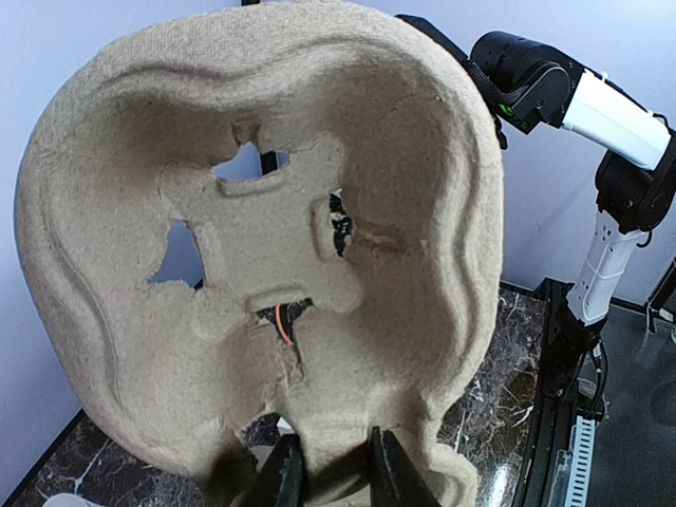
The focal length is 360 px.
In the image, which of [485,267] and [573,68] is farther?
[573,68]

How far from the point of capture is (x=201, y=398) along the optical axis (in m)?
0.091

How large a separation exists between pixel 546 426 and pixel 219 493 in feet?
1.972

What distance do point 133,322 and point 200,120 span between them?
51mm

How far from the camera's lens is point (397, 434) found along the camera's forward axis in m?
0.092

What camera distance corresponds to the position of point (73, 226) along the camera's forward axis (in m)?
0.065

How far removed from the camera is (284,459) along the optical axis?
7.5cm

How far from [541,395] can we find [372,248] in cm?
60.9

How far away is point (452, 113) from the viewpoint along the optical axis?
0.214ft

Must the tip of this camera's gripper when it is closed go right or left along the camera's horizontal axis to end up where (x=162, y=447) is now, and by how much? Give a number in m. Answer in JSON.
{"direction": "left", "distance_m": 0.045}

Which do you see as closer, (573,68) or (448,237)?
(448,237)

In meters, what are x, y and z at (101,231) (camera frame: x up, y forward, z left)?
(0.005, 0.073, 0.053)

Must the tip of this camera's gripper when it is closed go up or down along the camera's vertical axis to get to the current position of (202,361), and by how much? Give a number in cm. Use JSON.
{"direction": "up", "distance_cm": 2.3}

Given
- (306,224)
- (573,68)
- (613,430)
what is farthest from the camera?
(613,430)

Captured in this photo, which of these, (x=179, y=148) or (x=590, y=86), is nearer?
(x=179, y=148)

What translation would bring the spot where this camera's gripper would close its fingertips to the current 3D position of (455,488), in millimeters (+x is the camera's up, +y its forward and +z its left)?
(-24, 6, -40)

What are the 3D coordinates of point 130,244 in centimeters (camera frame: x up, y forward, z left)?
(0.3, 8.2, 5.0)

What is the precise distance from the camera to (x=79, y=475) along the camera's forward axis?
0.429m

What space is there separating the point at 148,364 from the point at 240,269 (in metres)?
0.039

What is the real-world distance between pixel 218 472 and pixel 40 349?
0.586m

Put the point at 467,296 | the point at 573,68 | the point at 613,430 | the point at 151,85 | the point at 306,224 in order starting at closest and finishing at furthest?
the point at 151,85, the point at 467,296, the point at 306,224, the point at 573,68, the point at 613,430

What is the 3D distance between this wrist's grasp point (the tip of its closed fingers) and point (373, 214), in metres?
0.065

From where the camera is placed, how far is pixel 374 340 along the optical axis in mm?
100

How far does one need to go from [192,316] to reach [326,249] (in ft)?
0.145

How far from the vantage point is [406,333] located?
0.095m

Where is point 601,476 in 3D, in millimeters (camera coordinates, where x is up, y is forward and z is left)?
(-357, 390, -438)

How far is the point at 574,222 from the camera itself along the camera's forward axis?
636 mm
